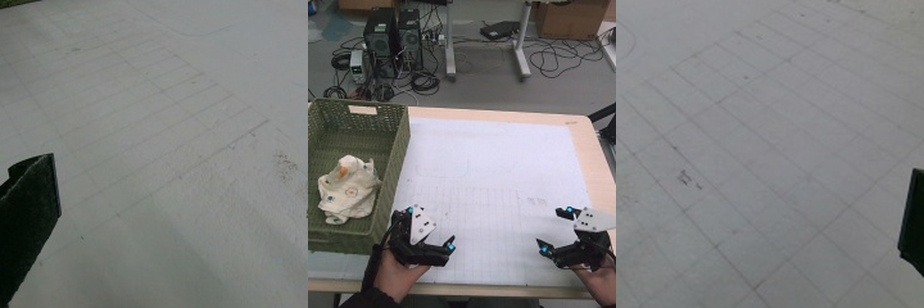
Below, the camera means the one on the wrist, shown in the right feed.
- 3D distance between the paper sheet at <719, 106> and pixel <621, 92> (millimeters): 64
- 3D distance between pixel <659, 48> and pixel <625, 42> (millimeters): 29
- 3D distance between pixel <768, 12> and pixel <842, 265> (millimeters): 200
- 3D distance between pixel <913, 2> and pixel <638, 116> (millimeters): 219
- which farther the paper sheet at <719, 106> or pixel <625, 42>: pixel <625, 42>
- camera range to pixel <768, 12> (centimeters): 27.9
